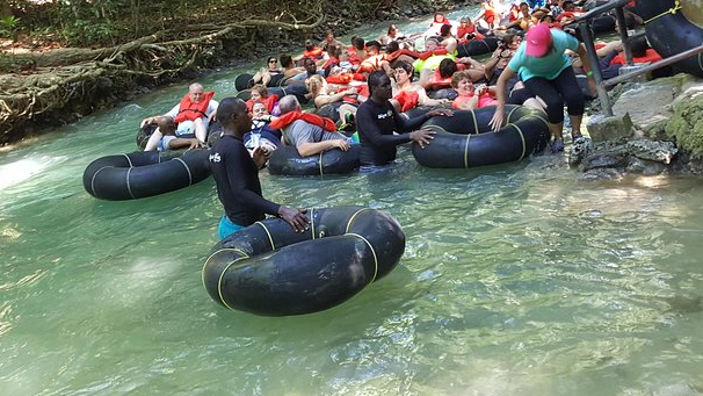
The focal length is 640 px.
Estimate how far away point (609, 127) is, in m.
5.35
